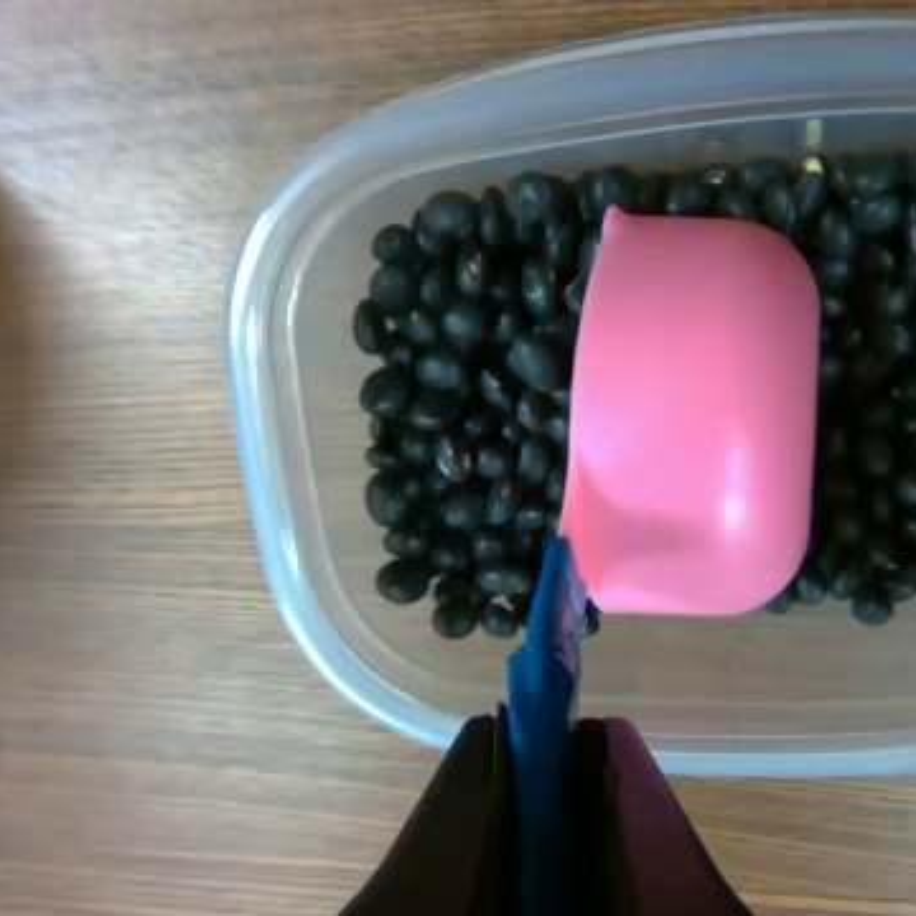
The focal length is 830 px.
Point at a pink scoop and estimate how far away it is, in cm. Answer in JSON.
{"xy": [695, 357], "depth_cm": 13.4}
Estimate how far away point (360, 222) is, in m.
0.142
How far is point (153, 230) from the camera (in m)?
0.213
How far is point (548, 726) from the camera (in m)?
0.082
